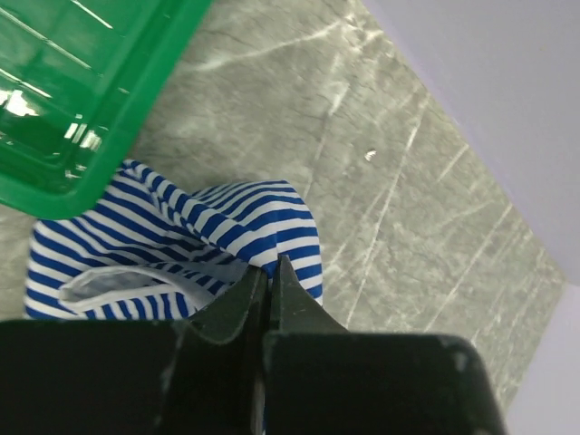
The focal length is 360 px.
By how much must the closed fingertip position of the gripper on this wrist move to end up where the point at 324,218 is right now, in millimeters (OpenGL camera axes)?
(37, 19, -159)

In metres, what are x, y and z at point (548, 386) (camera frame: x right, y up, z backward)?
(0.476, -0.305, -0.642)

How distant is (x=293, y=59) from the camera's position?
0.850ft

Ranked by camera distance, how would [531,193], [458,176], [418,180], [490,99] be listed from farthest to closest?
[531,193] → [458,176] → [418,180] → [490,99]

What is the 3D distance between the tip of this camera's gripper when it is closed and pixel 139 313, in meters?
0.10

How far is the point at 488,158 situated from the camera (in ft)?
1.34

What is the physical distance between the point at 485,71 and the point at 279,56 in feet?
0.57

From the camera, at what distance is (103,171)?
154 mm

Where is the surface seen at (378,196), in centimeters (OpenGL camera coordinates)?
(8.5, 2.3, -33.8)

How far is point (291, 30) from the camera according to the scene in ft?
0.83

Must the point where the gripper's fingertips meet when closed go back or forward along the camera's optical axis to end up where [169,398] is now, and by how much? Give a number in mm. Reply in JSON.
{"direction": "back", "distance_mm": 116}

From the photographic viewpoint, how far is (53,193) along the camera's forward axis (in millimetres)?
147

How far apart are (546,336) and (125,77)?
81.6 centimetres

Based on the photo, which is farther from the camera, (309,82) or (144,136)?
(309,82)

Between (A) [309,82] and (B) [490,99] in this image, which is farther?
(B) [490,99]

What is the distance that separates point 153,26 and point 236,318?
0.17m

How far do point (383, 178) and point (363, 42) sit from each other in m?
0.12

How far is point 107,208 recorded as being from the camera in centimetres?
20.0

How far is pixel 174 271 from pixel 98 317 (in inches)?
2.02

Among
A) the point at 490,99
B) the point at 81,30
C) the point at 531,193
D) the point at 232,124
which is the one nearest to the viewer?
the point at 81,30

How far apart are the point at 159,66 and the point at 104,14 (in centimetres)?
6.7

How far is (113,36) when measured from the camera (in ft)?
0.64

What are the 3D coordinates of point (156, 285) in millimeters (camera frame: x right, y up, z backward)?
(-75, -37, -199)

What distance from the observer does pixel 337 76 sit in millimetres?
283

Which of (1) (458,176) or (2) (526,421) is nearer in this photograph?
(1) (458,176)

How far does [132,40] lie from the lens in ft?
0.65

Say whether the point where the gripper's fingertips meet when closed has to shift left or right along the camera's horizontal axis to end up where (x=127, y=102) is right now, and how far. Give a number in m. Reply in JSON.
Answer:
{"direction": "left", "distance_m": 0.065}
